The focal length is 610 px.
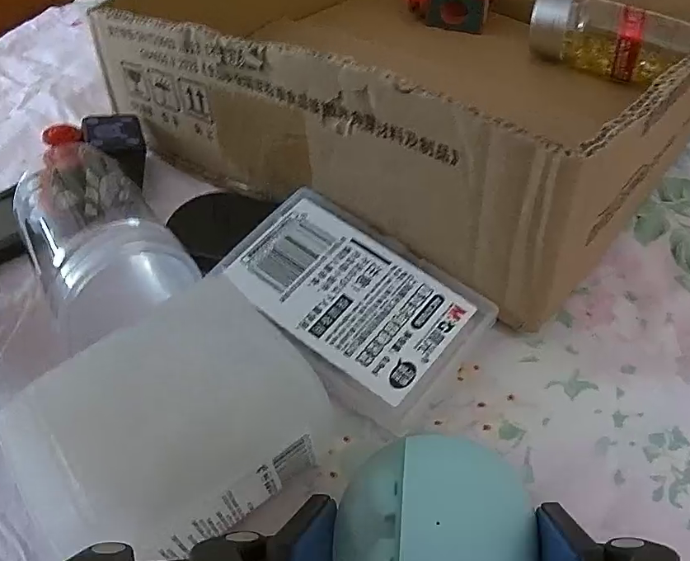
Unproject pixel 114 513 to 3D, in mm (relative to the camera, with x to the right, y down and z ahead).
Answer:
(-54, 50, 124)

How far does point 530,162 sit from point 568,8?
19.7cm

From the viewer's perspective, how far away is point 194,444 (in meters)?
0.133

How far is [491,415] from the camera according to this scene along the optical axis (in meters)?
0.185

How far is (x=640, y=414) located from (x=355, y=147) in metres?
0.128

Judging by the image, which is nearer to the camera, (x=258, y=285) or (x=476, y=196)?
(x=476, y=196)

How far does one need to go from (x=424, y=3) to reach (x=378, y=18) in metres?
0.033

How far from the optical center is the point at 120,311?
0.179 metres

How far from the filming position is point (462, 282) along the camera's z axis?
0.203 m

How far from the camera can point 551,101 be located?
0.975 feet

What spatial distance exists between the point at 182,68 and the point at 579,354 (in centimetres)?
19.1

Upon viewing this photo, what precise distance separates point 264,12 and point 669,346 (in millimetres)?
297

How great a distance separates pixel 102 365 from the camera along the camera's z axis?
157 mm

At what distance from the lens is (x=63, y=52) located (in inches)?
16.23

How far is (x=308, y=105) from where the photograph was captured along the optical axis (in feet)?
0.665

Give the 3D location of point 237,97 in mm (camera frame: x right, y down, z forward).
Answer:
(-43, -70, 227)

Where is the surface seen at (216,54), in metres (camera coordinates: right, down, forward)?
(-0.050, -0.086, 0.220)

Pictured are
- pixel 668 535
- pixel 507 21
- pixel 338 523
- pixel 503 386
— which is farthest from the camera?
pixel 507 21

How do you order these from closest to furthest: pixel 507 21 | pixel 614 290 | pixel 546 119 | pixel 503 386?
pixel 503 386
pixel 614 290
pixel 546 119
pixel 507 21

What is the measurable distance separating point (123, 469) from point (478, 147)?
124 millimetres

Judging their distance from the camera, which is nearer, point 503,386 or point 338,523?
point 338,523

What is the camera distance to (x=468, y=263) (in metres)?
0.196

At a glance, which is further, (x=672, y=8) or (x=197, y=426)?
(x=672, y=8)
